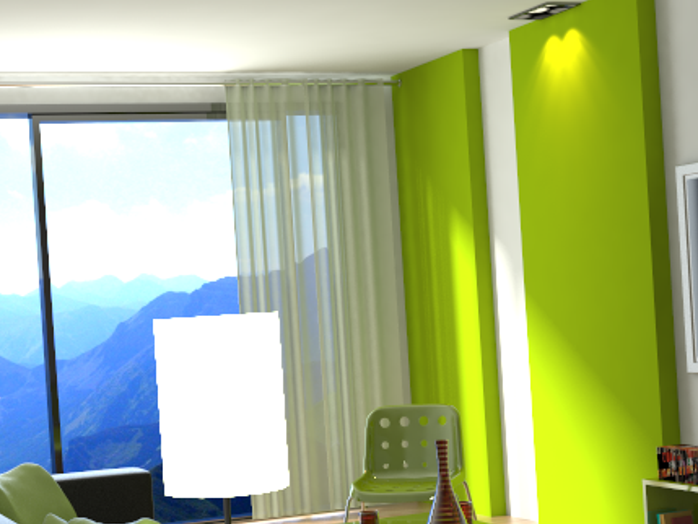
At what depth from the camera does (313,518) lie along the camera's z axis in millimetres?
8465

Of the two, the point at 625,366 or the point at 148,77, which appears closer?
the point at 625,366

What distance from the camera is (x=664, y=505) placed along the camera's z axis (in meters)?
6.56

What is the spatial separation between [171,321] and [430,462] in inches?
147

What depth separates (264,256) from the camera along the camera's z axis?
8438mm

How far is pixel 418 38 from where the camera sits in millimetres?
7777

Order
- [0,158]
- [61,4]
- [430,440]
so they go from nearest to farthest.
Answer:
[61,4]
[430,440]
[0,158]

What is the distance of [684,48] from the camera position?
21.7 feet

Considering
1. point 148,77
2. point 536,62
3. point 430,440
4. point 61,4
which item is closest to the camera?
point 61,4

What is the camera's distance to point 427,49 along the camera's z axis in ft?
26.7

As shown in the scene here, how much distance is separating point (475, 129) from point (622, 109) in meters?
1.45

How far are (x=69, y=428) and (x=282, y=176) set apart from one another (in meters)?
6.49

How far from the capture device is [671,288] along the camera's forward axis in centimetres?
676

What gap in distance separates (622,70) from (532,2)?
1.84 feet

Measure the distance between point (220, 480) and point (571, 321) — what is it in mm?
4432

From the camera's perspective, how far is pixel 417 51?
8174 millimetres

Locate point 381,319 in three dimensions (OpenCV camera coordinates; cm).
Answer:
(19, 35, 876)

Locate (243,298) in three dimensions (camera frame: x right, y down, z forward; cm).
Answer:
(-62, 22, 842)

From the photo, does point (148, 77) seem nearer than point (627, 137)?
No

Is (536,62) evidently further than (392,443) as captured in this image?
Yes

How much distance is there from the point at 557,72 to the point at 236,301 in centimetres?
753

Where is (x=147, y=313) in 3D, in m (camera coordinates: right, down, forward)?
(-2.03, 0.51, 14.39)

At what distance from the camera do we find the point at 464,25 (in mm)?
7506
